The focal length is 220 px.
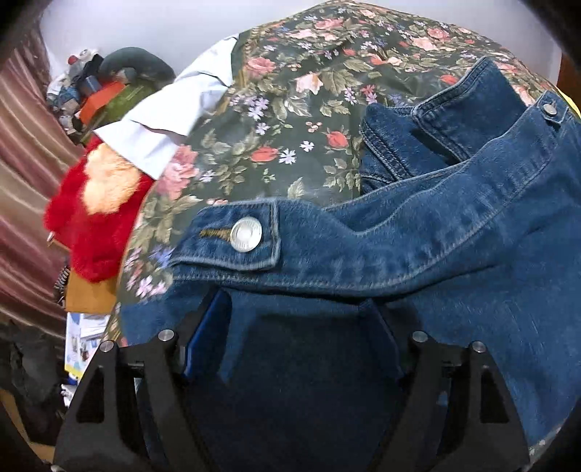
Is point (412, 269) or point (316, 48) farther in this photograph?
point (316, 48)

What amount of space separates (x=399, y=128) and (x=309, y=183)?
8.0 centimetres

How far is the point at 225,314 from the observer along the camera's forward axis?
0.103 m

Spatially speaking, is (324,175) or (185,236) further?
(324,175)

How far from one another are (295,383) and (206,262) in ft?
0.243

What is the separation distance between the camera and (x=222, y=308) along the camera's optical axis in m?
0.100

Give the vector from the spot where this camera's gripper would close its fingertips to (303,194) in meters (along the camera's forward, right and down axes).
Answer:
(0.033, 0.009, -0.065)

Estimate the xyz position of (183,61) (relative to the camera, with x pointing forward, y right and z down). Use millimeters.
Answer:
(922, -650, -1037)

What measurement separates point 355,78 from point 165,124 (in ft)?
0.908

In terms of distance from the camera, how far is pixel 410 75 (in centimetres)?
16.3

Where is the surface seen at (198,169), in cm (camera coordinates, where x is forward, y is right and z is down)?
(19.0, -8.7, -6.1)

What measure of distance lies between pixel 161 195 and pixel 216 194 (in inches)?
2.49

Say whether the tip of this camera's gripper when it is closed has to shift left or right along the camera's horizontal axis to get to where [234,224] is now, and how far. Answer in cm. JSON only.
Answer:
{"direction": "left", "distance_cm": 2.9}

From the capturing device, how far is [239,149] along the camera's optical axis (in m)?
0.188

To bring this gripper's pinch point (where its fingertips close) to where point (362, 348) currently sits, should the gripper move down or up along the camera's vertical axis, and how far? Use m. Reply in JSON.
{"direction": "down", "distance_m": 0.020}

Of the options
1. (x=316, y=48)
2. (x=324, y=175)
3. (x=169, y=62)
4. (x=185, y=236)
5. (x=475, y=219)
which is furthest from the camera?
(x=169, y=62)

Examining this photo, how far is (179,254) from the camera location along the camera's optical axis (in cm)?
11.2

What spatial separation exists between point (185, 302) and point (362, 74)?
25.7 cm

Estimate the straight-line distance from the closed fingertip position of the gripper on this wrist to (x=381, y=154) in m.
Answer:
0.107

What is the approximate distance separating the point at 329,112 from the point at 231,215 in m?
0.142

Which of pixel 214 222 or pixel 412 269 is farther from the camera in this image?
pixel 214 222

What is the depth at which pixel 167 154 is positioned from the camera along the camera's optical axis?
0.898 ft

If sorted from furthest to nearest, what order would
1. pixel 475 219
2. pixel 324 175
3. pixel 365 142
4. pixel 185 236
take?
1. pixel 324 175
2. pixel 365 142
3. pixel 185 236
4. pixel 475 219

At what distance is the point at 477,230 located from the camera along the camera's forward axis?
8.2cm

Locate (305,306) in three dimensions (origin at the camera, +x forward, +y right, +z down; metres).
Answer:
(0.107, 0.007, 0.036)

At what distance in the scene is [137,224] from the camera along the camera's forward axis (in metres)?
0.177

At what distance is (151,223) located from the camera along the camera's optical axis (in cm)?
17.2
